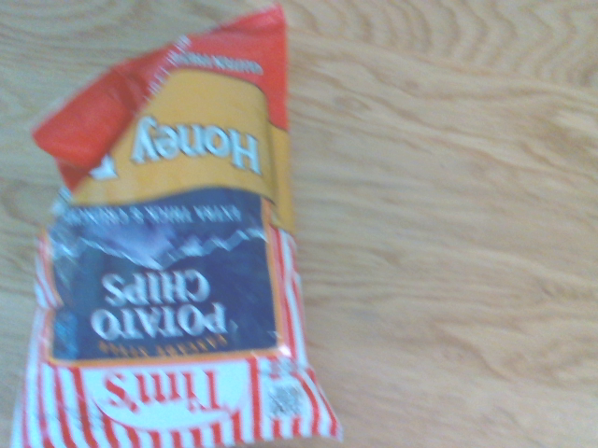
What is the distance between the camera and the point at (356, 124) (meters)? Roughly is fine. 0.28 meters
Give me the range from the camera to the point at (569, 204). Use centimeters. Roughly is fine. 29 centimeters
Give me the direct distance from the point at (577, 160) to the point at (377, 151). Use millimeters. 103 millimeters
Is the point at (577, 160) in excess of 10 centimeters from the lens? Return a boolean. true
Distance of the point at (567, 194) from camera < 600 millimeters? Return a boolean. true
